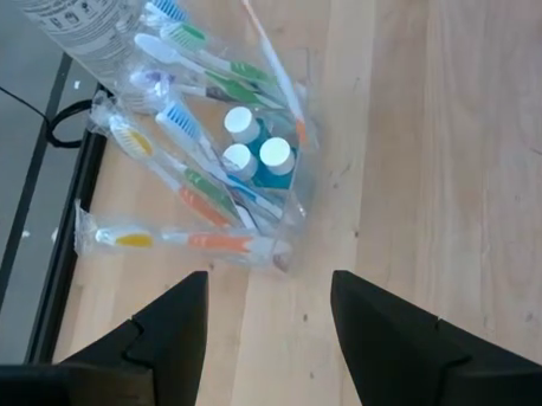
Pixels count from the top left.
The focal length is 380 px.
Q1. Relative to the fingertips, is the toothbrush seen at x=285, y=84 or the orange handle seen at x=194, y=200 nearer?
A1. orange handle

